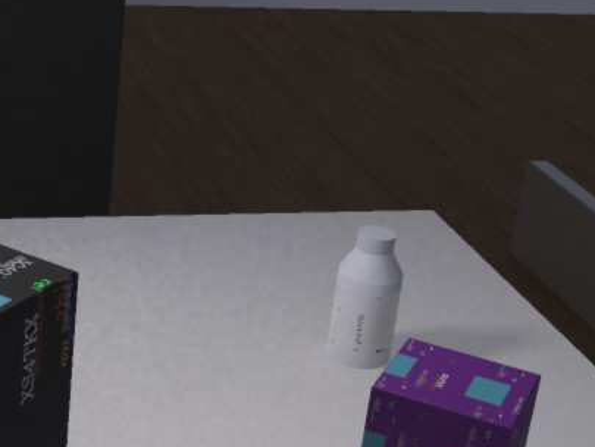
- Work out how far the point at (72, 119) is from the camera's viewpoint. Round it.
- 9 feet
- Which of the bottle @ (366, 302) or the point at (68, 350) is the shorter distance from the camera?
- the point at (68, 350)
- Need depth of the point at (338, 225) from the camera. Round it.
- 5 feet
- what is distance of the point at (266, 255) to the camera
Round it.
- 4 feet
- Compared with the point at (35, 425), is the point at (373, 235) closer to the camera? Write 1 for yes and 0 for no.
- 0
